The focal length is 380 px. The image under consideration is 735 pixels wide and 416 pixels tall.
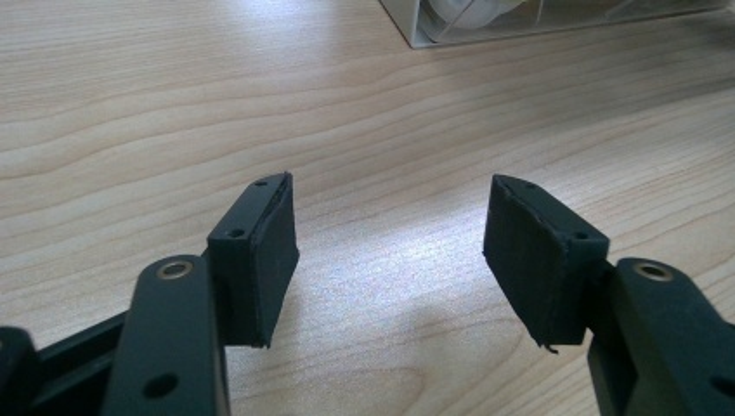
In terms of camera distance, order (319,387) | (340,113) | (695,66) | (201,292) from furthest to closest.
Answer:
1. (695,66)
2. (340,113)
3. (319,387)
4. (201,292)

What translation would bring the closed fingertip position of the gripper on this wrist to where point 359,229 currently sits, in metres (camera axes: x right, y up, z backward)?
(-0.013, -0.006, -0.025)

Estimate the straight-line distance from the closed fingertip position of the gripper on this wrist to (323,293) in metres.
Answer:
0.037

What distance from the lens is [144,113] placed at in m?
0.152

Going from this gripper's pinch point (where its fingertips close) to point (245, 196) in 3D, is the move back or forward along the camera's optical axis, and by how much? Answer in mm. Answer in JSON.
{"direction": "back", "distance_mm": 22}

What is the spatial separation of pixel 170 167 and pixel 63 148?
40 mm

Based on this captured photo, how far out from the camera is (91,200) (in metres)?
0.129

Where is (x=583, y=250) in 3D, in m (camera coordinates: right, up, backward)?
(0.042, -0.008, -0.073)

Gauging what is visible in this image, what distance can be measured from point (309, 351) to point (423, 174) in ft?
0.265

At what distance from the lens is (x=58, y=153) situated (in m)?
0.137

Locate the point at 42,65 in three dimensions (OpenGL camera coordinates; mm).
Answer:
(-137, 61, -158)

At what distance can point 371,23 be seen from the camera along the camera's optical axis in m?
0.203

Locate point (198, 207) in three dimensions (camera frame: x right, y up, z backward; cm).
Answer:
(-6.0, 0.0, -13.3)

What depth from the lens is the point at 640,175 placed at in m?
0.169

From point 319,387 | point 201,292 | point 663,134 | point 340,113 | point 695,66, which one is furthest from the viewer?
point 695,66

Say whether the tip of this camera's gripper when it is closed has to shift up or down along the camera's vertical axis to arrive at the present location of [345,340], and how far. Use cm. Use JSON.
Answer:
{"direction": "down", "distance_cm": 3.9}

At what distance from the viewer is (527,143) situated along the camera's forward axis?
171 mm

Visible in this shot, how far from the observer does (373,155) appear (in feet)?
0.511

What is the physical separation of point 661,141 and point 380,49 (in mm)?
147

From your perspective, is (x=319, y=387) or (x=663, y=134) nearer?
(x=319, y=387)

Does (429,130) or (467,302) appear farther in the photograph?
(429,130)

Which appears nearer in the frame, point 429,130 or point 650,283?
point 650,283

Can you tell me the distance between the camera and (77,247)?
0.394 feet

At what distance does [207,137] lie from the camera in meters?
0.149

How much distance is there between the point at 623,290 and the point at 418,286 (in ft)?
0.227

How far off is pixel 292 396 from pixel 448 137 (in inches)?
4.65

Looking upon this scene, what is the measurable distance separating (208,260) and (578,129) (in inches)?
6.98
